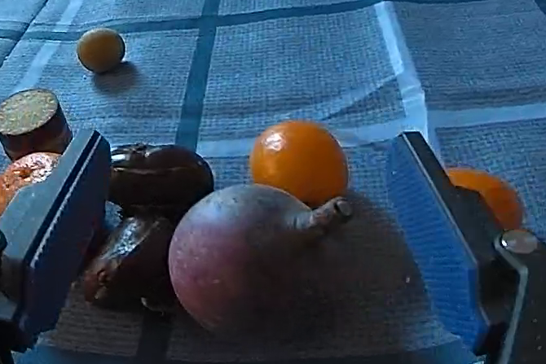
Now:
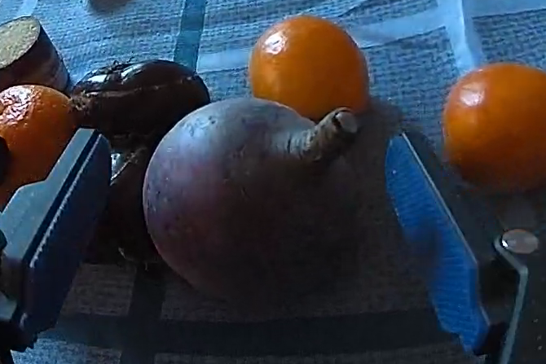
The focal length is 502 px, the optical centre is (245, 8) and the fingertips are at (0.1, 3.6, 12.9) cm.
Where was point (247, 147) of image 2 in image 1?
[266, 221]
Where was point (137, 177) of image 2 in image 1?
[161, 240]
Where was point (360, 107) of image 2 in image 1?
[347, 197]
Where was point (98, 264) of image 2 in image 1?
[111, 311]
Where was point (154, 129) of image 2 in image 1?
[172, 203]
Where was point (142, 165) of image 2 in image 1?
[166, 231]
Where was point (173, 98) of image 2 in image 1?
[188, 178]
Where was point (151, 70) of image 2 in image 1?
[169, 154]
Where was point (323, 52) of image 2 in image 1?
[315, 151]
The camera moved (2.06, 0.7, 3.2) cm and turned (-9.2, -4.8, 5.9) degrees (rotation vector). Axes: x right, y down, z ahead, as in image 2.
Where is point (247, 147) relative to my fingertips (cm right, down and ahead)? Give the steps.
Same point in image 1: (266, 221)
Lens distortion: significant, but it mostly cancels in the depth
With the camera's turn undone = (266, 221) rotated by (9.2, 4.8, -5.9) degrees = (323, 127)
Shift in x = 323 - 247 = 76 px
Pixels from centre = 323 - 245 = 78 px
Depth = (focal length * move right - pixels from centre * move ahead) / shift = (502 * 2.06 - 78 * 3.2) / 76 = (1034.12 - 249.6) / 76 = 784.52 / 76 = 10.3 cm
Right of the camera = (x - centre x) * depth / focal length = (247 - 245) * 10.3 / 502 = 0.0 cm
Down from the camera = (y - centre y) * depth / focal length = (147 - 8) * 10.3 / 502 = 2.9 cm
From the fingertips = (right, down, depth) - fingertips = (0.0, 2.9, 10.3) - (0.1, 3.6, 12.9) = (-0.1, -0.7, -2.6) cm
Between the fingers? maybe
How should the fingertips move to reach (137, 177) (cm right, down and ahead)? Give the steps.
Same point in image 1: (161, 240)
Lens distortion: significant, but it mostly cancels in the depth
With the camera's turn undone = (161, 240) rotated by (9.2, 4.8, -5.9) degrees = (226, 152)
Shift in x = 226 - 137 = 89 px
Pixels from centre = 226 - 245 = -19 px
Depth = (focal length * move right - pixels from centre * move ahead) / shift = (502 * 2.06 - (-19) * 3.2) / 89 = (1034.12 - (-60.8)) / 89 = 1094.92 / 89 = 12.3 cm
Right of the camera ~ -2.8 cm
Down from the camera ~ 4.4 cm
From the fingertips = (right, down, depth) - fingertips = (-2.8, 4.4, 12.3) - (0.1, 3.6, 12.9) = (-2.9, 0.8, -0.6) cm
Between the fingers? maybe
